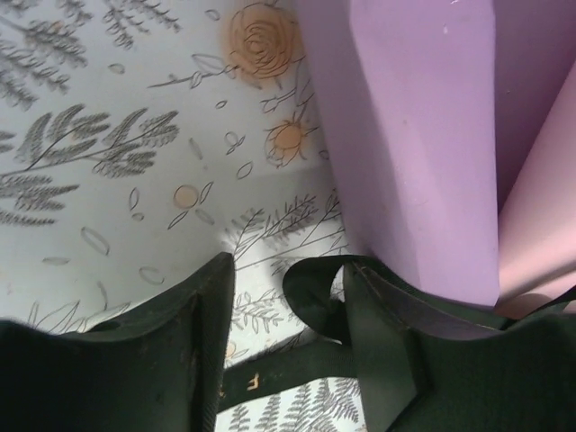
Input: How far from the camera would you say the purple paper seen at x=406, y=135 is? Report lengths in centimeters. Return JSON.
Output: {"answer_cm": 10}
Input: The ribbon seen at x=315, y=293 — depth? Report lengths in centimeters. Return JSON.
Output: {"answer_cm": 17}
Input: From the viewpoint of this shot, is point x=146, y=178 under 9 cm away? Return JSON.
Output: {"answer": false}
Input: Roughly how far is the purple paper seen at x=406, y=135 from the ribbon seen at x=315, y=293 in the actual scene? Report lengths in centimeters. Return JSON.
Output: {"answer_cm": 9}
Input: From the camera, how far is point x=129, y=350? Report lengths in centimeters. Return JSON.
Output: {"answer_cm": 6}
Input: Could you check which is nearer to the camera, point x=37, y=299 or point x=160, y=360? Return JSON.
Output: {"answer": "point x=160, y=360"}
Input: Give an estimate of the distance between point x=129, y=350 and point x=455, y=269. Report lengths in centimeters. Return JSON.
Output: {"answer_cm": 12}
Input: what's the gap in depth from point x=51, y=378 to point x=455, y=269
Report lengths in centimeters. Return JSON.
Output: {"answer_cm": 9}
